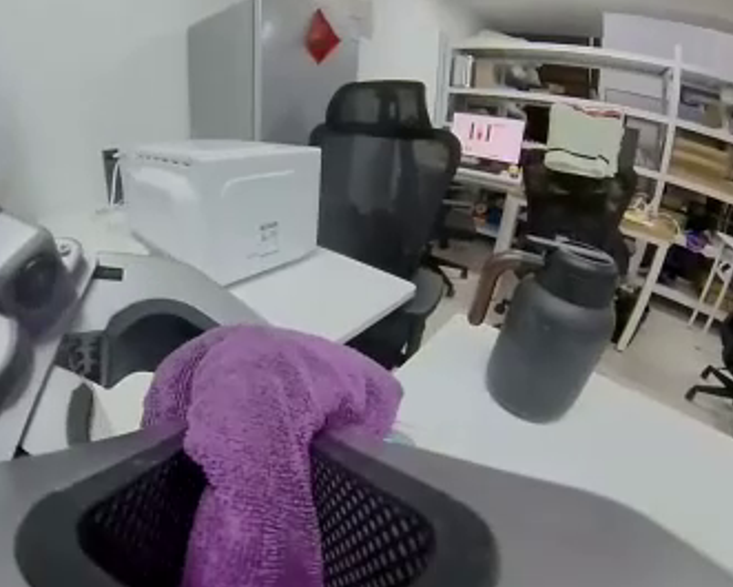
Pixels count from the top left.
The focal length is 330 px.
**Question:** Depth to the spot at (226, 134), please. Reply in plain English.
**Answer:** Estimated at 1.049 m.

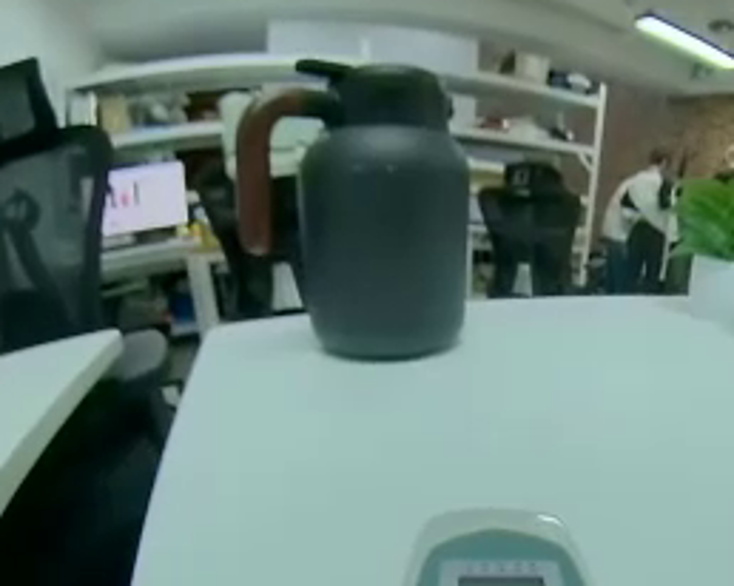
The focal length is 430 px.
**Question:** Depth to the spot at (217, 223), please. Reply in plain English.
**Answer:** Estimated at 1.591 m.

